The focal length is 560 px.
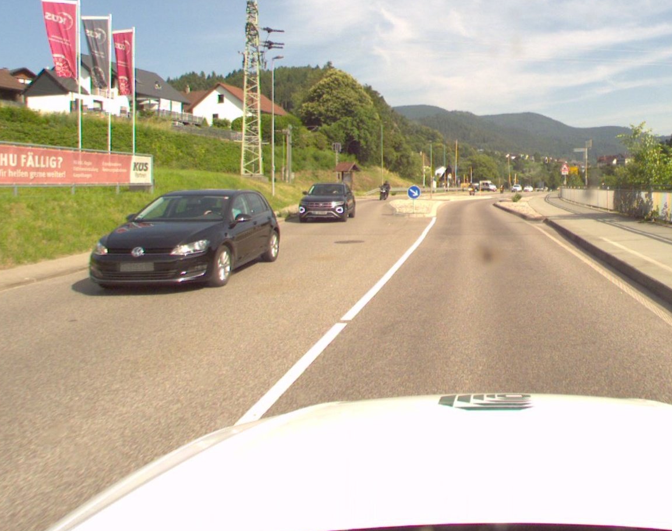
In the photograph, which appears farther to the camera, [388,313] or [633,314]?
[388,313]

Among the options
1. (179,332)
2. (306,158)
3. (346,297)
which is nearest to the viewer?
(179,332)

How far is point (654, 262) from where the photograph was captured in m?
8.18

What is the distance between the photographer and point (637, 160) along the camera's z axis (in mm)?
17417

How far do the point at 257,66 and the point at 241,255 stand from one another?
32030 millimetres

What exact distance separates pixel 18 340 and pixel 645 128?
690 inches

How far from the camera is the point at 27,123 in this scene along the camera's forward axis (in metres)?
50.8

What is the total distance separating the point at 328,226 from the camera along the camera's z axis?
20.4 m

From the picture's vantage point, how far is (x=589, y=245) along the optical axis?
11851 mm

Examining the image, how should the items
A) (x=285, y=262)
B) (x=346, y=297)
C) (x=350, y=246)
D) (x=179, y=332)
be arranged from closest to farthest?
1. (x=179, y=332)
2. (x=346, y=297)
3. (x=285, y=262)
4. (x=350, y=246)

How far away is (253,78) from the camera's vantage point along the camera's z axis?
132ft

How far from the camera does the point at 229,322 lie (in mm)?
6907

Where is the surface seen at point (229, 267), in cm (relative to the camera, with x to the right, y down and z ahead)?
(-151, -1, 952)

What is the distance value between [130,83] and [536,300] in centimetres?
2779

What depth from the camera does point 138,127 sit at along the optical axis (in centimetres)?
5963

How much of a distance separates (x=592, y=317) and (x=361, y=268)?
5169mm

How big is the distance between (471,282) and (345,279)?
2034mm

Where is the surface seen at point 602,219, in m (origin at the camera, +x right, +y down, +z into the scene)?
(9.45, -1.48, 18.54)

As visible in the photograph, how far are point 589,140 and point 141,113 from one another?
5314 cm

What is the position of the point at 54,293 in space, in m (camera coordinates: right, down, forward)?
(-3.74, 0.30, 9.30)

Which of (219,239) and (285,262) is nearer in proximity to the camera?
(219,239)

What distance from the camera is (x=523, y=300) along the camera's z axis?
7036mm

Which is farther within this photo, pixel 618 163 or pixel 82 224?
pixel 618 163
